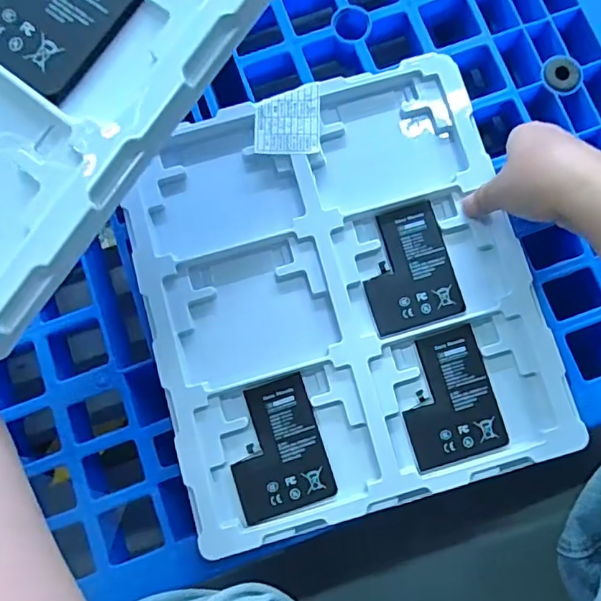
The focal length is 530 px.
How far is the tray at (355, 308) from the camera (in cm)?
39.9
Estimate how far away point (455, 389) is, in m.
0.385
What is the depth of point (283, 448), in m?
0.382
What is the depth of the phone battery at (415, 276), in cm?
40.1
